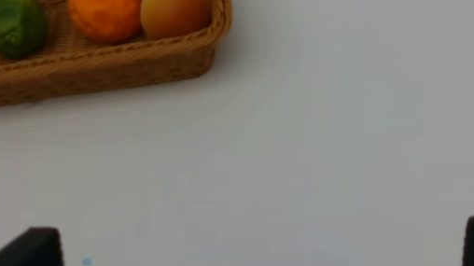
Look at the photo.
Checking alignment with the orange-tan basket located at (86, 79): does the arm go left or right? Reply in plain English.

Looks like left.

